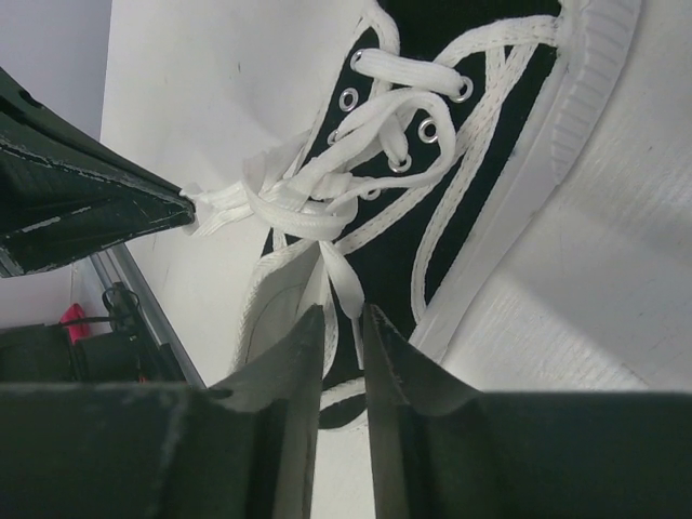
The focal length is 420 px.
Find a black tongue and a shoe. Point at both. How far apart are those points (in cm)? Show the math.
Black tongue: pixel (428, 24), depth ≈ 14.4 cm
Shoe: pixel (462, 110), depth ≈ 13.6 cm
Difference in the image plane ≈ 3.4 cm
Depth difference = 14.4 - 13.6 = 0.8 cm
Distance = √(difference in the image plane² + depth difference²) = √(3.4² + 0.8²) = 3.5 cm
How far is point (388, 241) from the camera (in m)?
0.15
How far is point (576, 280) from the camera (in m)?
0.16
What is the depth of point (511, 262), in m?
0.17
